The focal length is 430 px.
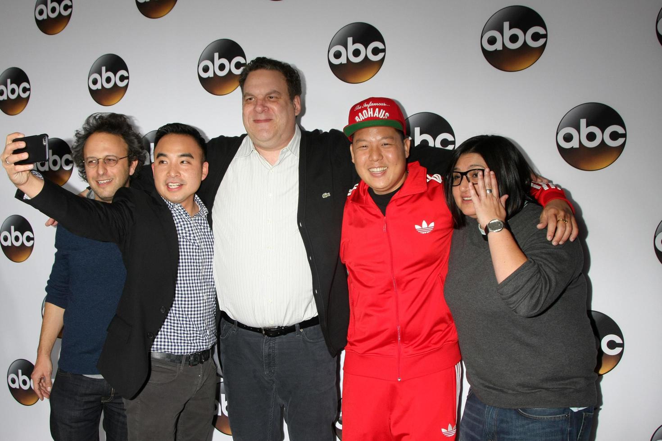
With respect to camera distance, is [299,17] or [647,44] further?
[299,17]

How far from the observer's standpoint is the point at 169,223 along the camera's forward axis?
159cm

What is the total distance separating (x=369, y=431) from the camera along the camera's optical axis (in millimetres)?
1526

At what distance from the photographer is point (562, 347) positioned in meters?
1.24

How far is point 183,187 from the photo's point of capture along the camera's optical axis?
166 cm

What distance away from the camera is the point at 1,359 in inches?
107

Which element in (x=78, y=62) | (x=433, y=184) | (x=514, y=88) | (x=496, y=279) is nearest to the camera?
(x=496, y=279)

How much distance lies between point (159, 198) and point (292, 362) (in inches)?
32.0

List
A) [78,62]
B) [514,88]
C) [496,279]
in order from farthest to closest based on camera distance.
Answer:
[78,62] → [514,88] → [496,279]

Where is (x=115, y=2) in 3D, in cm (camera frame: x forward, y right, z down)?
(240, -120, -122)

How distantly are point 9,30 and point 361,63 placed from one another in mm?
2230

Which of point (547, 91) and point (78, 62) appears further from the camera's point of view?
point (78, 62)

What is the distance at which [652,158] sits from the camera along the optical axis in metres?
1.73

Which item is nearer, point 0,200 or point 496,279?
point 496,279

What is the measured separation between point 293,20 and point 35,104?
1.70m

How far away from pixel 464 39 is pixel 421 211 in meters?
0.89

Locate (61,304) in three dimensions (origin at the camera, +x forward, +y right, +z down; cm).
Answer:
(193, -121, 38)

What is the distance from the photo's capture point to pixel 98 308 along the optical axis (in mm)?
1724

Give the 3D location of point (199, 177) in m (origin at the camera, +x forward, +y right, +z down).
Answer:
(1.72, -0.52, -0.17)

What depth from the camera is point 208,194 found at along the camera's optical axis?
70.9 inches

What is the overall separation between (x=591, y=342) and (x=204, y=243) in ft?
4.49

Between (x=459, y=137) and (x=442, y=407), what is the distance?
3.73 ft

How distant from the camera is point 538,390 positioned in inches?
49.3
